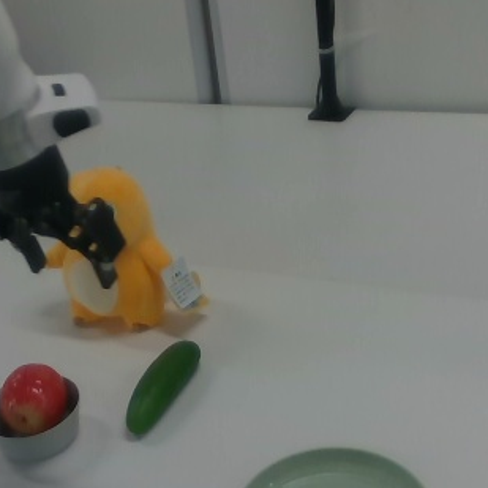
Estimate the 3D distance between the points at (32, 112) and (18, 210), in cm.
10.1
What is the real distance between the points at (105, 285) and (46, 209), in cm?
9.9
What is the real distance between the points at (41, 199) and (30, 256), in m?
0.127
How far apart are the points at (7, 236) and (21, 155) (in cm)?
16.4
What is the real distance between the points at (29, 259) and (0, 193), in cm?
13.0
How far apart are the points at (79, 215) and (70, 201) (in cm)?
2.6
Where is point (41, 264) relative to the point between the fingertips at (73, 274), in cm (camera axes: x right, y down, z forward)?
-3.6, -1.1, 2.1
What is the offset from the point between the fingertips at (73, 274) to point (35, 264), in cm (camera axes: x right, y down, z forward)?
-4.1, -1.0, 1.3
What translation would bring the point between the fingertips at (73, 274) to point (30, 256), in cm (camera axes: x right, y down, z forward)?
-4.4, -1.8, 0.4
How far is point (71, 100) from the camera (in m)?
0.828
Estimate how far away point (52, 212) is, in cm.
89.7
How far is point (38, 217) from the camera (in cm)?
91.4
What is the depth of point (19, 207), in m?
0.873
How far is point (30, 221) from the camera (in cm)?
92.7
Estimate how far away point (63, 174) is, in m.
0.883
